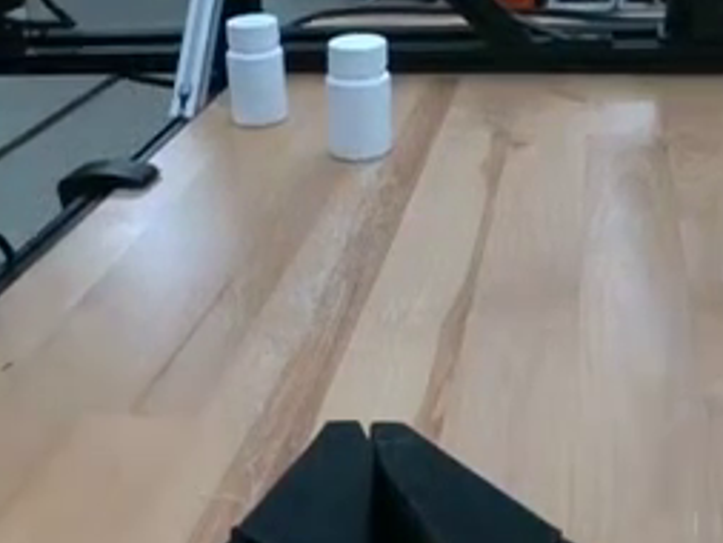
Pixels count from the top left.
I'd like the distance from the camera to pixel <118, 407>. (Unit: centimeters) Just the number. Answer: 37
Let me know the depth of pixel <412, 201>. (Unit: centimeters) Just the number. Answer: 53
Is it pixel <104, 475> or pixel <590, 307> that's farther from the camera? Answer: pixel <590, 307>
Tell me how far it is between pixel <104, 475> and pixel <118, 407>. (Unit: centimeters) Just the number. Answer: 4
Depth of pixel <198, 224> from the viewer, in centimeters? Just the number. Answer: 52
